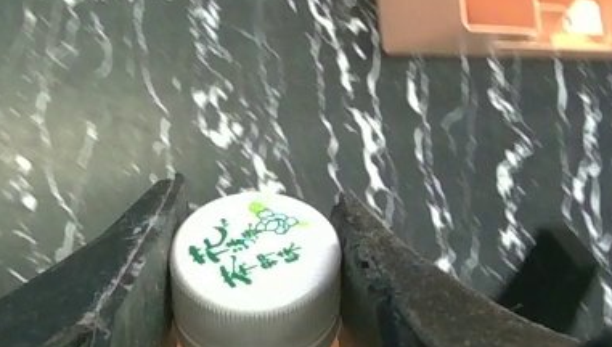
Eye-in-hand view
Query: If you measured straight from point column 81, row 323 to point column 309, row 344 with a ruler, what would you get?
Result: 51mm.
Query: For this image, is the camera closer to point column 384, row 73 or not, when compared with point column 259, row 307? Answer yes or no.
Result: No.
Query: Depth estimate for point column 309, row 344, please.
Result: 120mm.
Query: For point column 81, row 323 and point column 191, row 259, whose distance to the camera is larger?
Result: Point column 191, row 259.
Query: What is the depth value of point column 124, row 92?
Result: 437mm.
